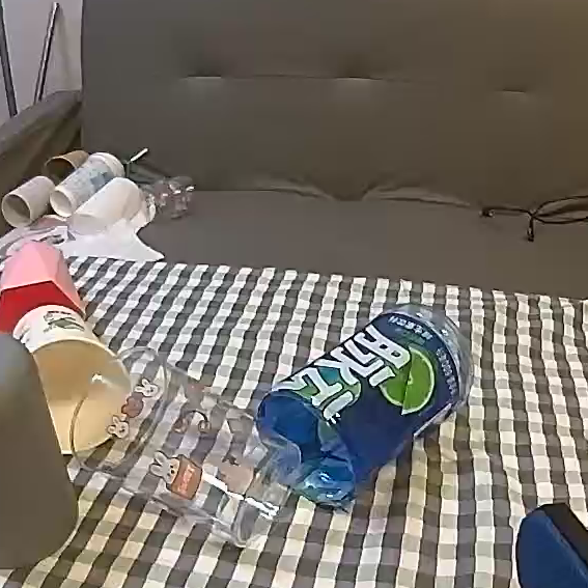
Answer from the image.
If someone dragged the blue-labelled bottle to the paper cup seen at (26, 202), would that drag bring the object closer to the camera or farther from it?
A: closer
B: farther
B
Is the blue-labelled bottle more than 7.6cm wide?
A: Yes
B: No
B
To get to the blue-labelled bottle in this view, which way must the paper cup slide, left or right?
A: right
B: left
A
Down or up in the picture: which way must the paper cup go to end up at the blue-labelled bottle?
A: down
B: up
A
